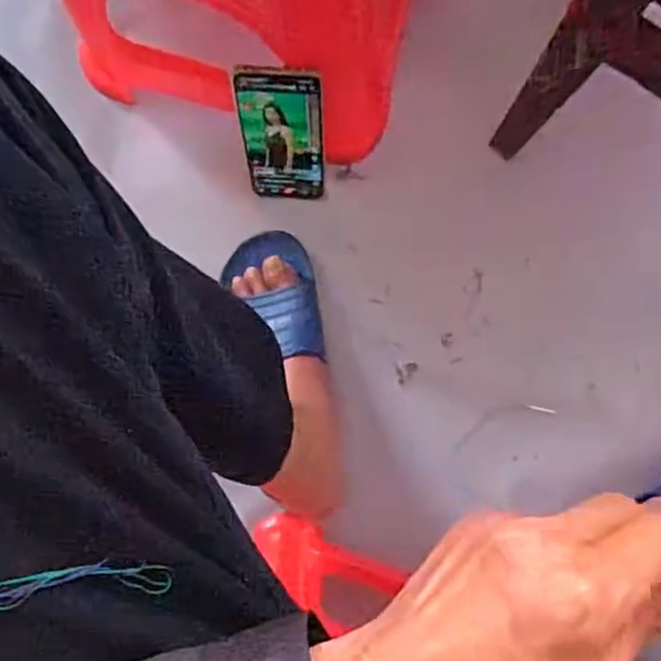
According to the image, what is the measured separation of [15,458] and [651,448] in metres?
0.629

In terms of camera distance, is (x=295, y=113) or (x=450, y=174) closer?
(x=295, y=113)

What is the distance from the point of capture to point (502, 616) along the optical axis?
205mm

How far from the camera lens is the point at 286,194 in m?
0.726

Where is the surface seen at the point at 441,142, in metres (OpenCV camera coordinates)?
(0.116, -0.193, 0.745)

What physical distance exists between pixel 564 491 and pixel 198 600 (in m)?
0.493

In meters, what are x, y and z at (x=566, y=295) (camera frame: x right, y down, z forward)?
(0.241, -0.033, 0.706)

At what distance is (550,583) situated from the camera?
0.204 metres

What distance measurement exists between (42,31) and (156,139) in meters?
0.177

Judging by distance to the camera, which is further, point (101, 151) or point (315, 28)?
point (101, 151)

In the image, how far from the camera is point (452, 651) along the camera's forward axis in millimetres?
209

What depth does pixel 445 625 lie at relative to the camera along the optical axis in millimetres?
216

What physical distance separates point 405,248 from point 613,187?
212mm

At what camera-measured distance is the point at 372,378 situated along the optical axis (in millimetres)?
717

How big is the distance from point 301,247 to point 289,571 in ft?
1.051

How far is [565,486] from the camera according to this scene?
2.244 feet

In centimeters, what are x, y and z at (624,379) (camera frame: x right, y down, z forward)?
(30.2, 5.1, 69.6)

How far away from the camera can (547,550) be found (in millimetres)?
212

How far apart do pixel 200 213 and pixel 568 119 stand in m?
0.383

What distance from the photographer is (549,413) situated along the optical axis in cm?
69.4

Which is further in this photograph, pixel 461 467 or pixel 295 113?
pixel 461 467
